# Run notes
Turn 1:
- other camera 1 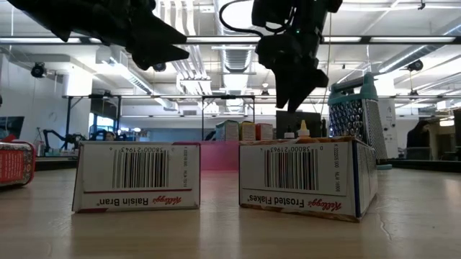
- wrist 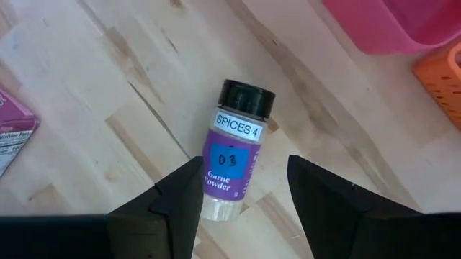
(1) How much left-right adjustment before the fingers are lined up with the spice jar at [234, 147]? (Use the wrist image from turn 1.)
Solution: left 7 mm
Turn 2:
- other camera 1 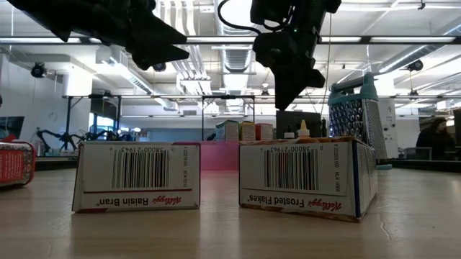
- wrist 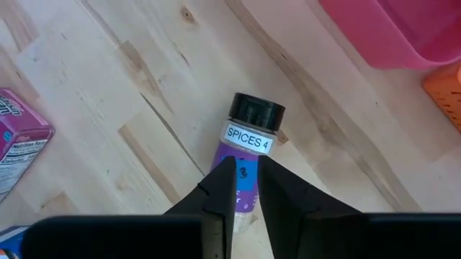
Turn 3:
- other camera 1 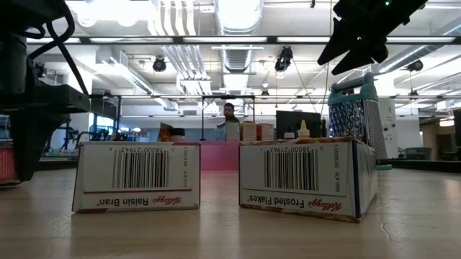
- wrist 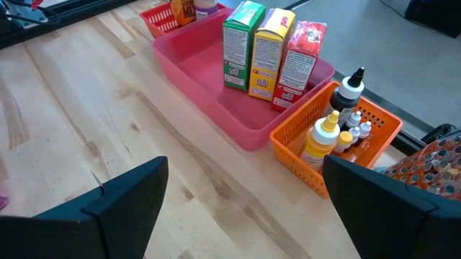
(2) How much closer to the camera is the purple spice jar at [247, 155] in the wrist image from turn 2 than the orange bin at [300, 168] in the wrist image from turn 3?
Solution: 115 mm
